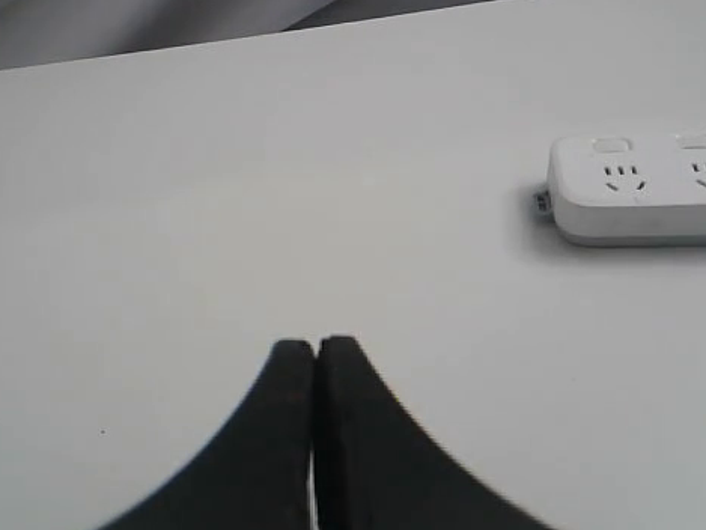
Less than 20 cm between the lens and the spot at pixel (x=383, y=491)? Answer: yep
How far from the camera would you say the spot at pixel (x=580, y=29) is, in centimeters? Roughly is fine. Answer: about 58 cm
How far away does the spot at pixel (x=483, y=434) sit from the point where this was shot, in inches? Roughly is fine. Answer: about 12 in
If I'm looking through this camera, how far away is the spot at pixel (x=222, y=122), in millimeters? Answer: about 530 mm
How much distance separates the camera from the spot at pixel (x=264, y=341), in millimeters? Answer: about 358 mm
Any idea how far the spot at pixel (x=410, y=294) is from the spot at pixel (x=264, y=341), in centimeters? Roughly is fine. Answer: about 8 cm
